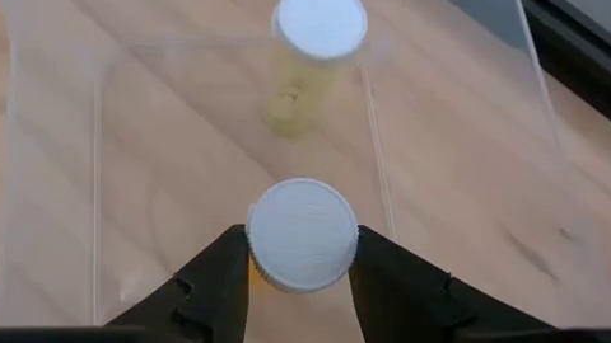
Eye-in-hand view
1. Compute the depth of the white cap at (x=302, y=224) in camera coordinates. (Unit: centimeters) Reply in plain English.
Seen from the camera, the white cap at (x=302, y=224) lies at a depth of 8.9 cm.
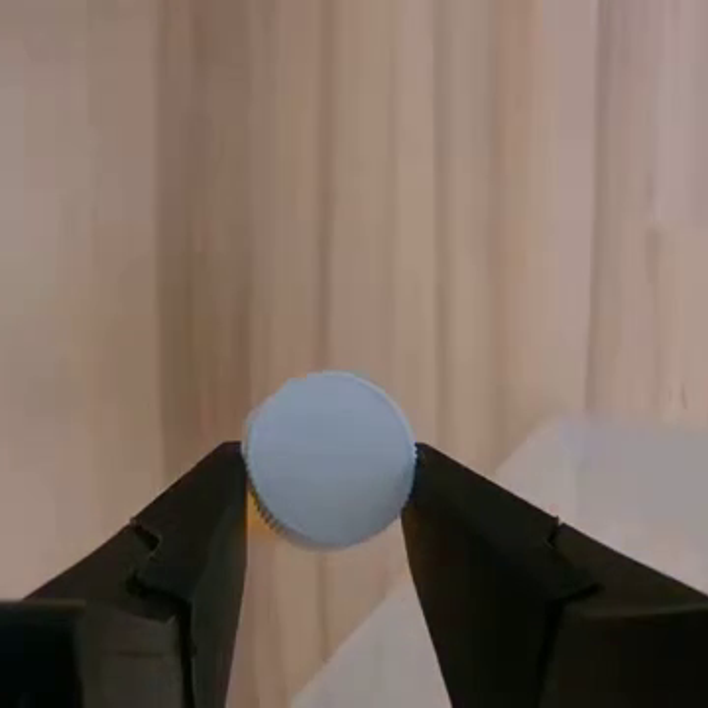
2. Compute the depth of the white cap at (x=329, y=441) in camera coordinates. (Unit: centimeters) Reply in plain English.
Seen from the camera, the white cap at (x=329, y=441) lies at a depth of 9.0 cm.
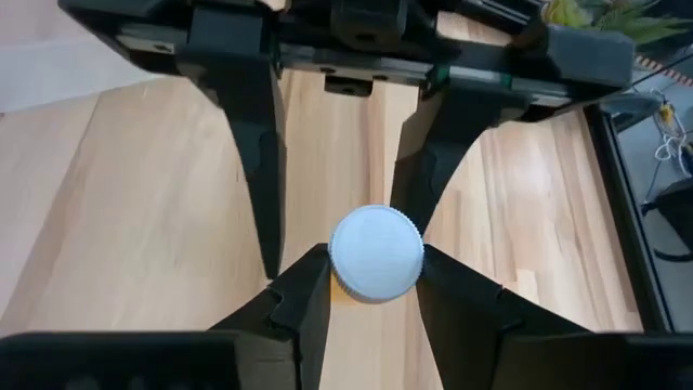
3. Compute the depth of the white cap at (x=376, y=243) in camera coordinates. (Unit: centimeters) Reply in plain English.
Seen from the camera, the white cap at (x=376, y=243) lies at a depth of 9.2 cm.
